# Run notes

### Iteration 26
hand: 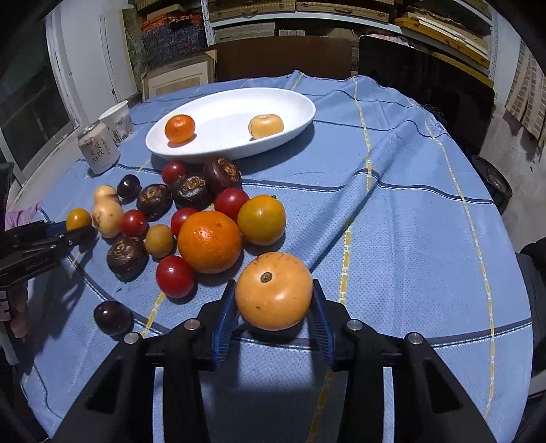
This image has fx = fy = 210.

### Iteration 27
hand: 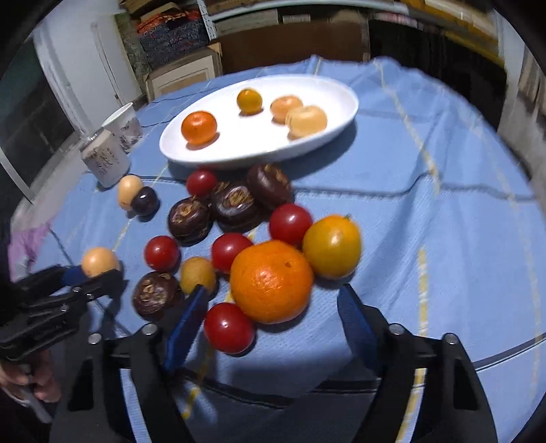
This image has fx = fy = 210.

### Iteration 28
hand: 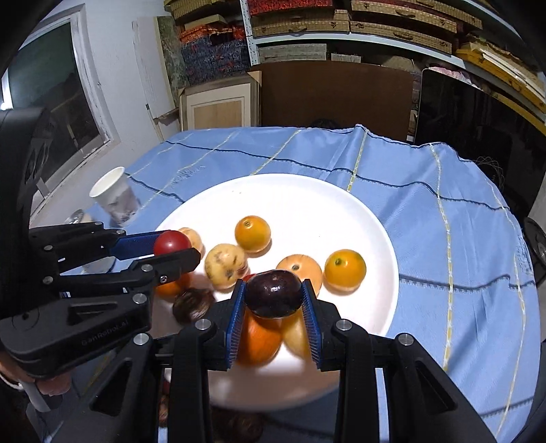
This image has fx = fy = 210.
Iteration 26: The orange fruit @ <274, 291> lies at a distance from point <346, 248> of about nine centimetres.
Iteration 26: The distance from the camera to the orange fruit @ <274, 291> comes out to ten centimetres.
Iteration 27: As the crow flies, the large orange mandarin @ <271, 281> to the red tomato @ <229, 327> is four centimetres.
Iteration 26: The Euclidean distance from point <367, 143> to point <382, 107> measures nineteen centimetres.
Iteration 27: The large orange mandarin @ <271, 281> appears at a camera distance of ten centimetres.
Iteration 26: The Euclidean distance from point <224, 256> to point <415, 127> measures thirty-five centimetres.
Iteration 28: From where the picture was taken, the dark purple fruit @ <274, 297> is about ten centimetres away.
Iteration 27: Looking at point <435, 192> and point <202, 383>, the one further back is point <435, 192>.
